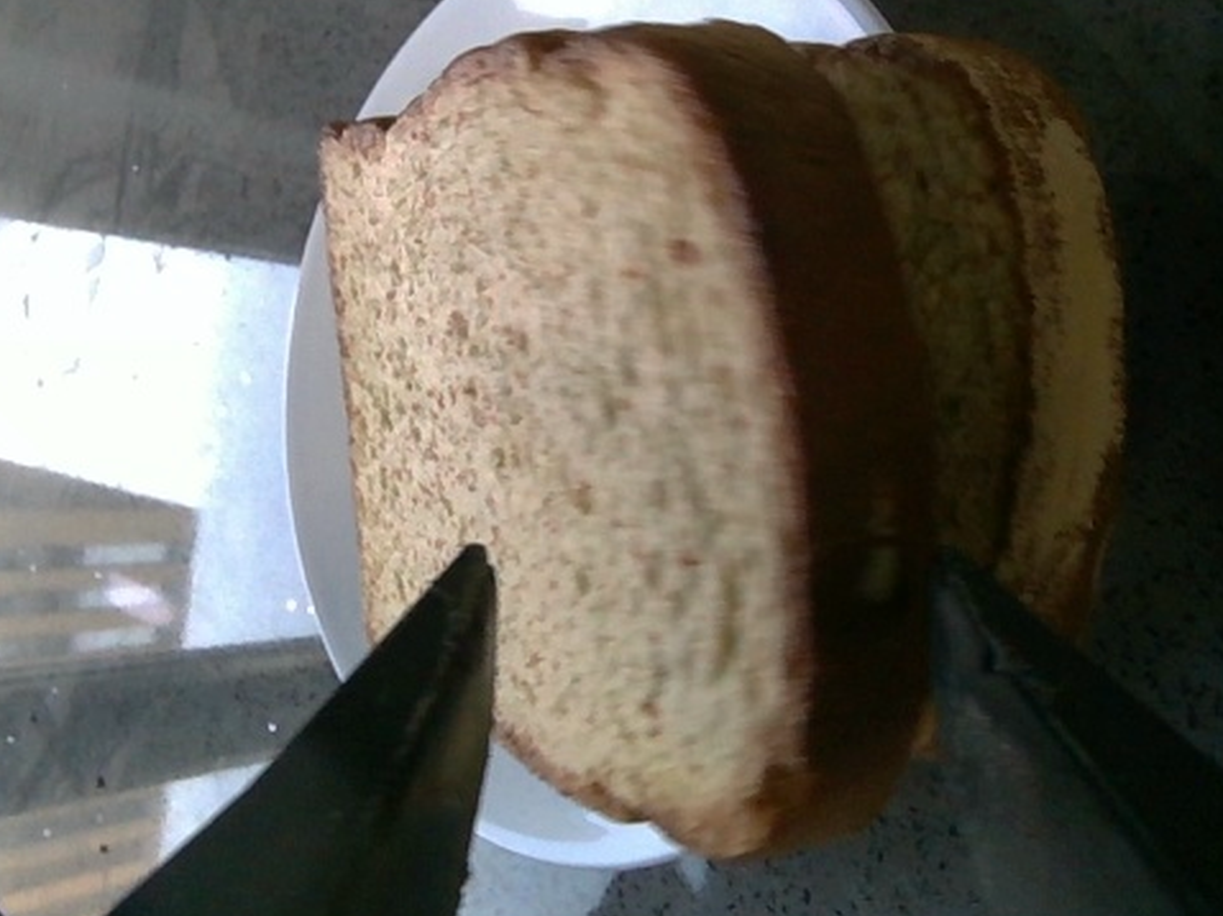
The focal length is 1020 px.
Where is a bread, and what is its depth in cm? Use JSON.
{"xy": [635, 372], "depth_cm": 11.9}
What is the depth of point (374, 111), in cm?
27.4
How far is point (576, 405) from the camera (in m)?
0.13
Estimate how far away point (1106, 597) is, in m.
0.16
